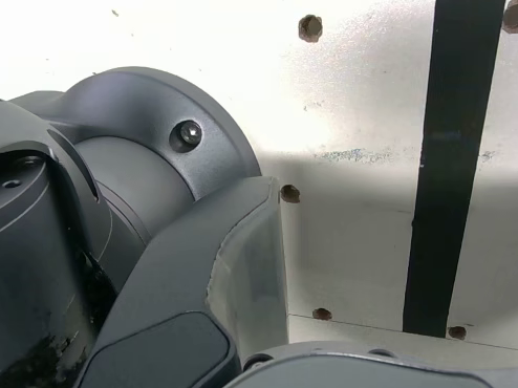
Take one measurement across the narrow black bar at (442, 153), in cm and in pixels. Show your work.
Physical size ≈ 2.0 cm
Endpoints: (421, 150), (477, 160)
Size in the image = √((477 - 421)² + (160 - 150)²) = 57 px
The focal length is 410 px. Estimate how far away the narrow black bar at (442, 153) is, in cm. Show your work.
Distance = focal length · physical size / size in the image = 410 · 2.0 / 57 = 14.4 cm
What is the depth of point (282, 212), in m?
0.186
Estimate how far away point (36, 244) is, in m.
0.090
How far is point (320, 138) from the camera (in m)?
0.162
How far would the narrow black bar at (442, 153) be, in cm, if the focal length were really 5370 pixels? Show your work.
Distance = focal length · physical size / size in the image = 5370 · 2.0 / 57 = 188.4 cm
